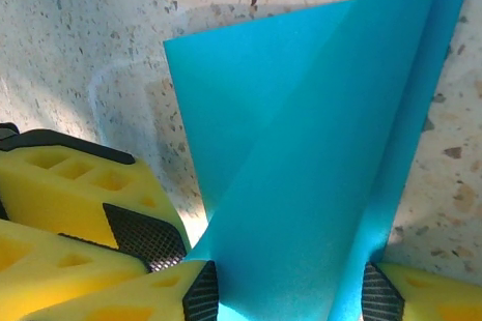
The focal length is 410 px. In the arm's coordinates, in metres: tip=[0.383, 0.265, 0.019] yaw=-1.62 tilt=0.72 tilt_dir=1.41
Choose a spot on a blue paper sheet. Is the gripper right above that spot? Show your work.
Blue paper sheet: at (304, 104)
Going straight down, the gripper lands at: (292, 280)
Gap right in the image: about 0.006 m
Gap up in the image: about 0.045 m
Image right, in the arm's axes = (cos(yaw), sin(yaw)) = (cos(-1.62), sin(-1.62)) = (-0.049, -0.999)
Image up, in the arm's axes = (-sin(yaw), cos(yaw)) = (0.999, -0.049)
Move = gap right * image right + gap up * image up = 0.006 * (-0.049, -0.999) + 0.045 * (0.999, -0.049) = (0.045, -0.008) m
New position = tip + move = (0.383, 0.265) + (0.045, -0.008) = (0.428, 0.257) m
Length of the move = sqrt(0.045^2 + (-0.008)^2) = 0.046 m
Lined up (within 0.02 m)? 0.046 >= 0.02, so no
